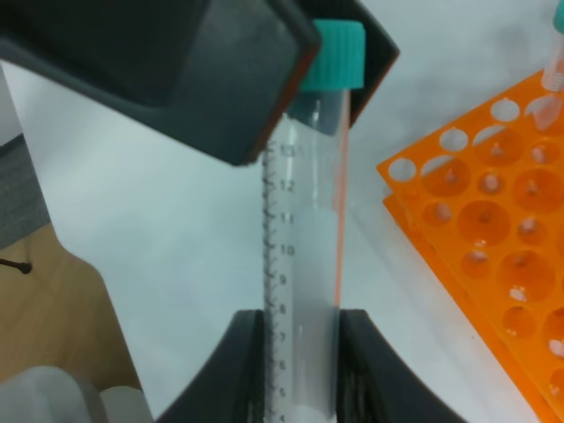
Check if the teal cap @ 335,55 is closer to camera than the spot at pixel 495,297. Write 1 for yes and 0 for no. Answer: 1
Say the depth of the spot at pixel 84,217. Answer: 41.7 cm
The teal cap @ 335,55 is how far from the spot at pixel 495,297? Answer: 22.2 cm
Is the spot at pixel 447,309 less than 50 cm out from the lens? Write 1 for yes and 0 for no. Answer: 1
